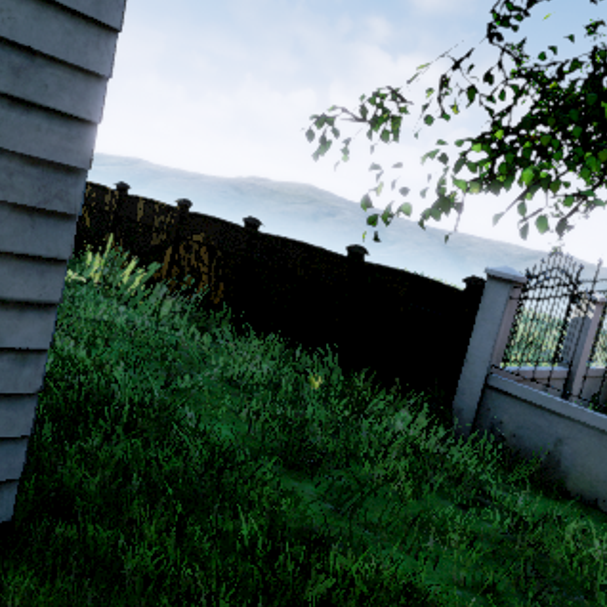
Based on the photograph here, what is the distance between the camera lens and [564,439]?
23.1 feet

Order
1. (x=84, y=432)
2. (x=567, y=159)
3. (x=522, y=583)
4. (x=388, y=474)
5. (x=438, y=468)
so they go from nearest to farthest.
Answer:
(x=567, y=159)
(x=522, y=583)
(x=84, y=432)
(x=388, y=474)
(x=438, y=468)

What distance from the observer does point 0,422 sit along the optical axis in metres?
3.41

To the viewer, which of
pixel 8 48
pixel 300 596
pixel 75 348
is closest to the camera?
pixel 8 48

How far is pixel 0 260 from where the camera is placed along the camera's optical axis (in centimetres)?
318

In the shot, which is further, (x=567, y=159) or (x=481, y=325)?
(x=481, y=325)

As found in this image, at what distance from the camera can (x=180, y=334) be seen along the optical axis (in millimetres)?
9926

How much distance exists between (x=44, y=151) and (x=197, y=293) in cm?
904

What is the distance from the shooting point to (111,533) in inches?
149

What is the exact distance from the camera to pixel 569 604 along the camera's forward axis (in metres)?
4.11

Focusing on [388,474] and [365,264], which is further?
[365,264]

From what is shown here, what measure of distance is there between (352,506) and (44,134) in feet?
12.0

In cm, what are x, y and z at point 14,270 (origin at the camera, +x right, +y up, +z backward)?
(-146, 18, -324)

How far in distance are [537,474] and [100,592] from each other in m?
5.49

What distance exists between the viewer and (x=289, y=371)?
28.3 feet

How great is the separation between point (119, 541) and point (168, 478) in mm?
978

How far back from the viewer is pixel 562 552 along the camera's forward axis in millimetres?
5079

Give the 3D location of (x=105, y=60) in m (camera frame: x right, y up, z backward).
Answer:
(-1.02, 1.28, -3.24)

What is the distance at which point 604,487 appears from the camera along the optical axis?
670cm

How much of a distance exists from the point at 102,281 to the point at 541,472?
901 centimetres

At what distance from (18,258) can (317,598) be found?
8.68ft

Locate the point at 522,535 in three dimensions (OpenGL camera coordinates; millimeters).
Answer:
(1984, -2078, -5443)

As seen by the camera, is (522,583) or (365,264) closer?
(522,583)
